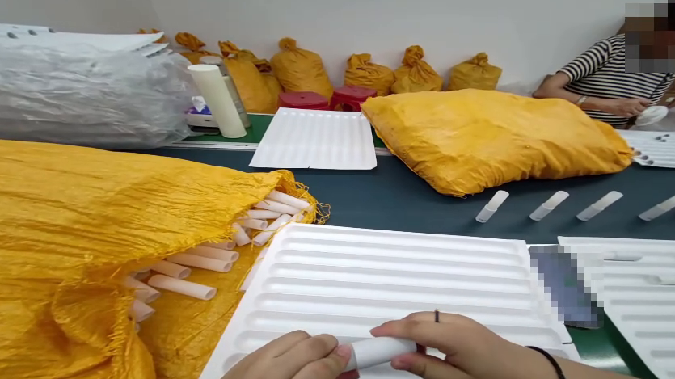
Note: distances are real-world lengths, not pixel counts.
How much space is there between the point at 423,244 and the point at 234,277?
0.31 metres

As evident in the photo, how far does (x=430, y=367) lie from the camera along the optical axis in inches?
6.56

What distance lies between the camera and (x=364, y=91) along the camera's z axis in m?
1.96

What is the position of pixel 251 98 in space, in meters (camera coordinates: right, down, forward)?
(-0.528, -0.762, 1.845)

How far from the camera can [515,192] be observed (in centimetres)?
59.7

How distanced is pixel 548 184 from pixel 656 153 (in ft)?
1.75

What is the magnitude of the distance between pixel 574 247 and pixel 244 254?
0.60 metres

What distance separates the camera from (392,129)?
66.7cm

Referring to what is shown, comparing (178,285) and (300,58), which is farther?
(300,58)

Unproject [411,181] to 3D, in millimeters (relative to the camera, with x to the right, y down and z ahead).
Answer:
(186, -27, 623)

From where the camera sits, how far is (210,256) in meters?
0.42

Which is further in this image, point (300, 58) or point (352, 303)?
point (300, 58)

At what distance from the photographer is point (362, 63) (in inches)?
82.31

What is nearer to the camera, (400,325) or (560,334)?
(400,325)

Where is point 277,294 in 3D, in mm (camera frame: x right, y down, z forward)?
(-82, 194, 348)

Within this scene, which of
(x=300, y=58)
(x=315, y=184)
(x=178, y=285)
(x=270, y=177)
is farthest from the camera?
(x=300, y=58)

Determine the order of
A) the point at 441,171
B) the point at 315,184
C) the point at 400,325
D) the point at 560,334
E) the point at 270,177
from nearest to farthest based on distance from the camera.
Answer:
the point at 400,325
the point at 560,334
the point at 270,177
the point at 441,171
the point at 315,184

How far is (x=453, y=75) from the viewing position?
2113 millimetres

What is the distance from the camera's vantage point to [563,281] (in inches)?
13.81

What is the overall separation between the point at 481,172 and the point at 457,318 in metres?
0.45

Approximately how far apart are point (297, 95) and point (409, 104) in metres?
1.32

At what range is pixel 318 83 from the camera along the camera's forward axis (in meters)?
2.12

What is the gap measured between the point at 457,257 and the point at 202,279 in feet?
1.33
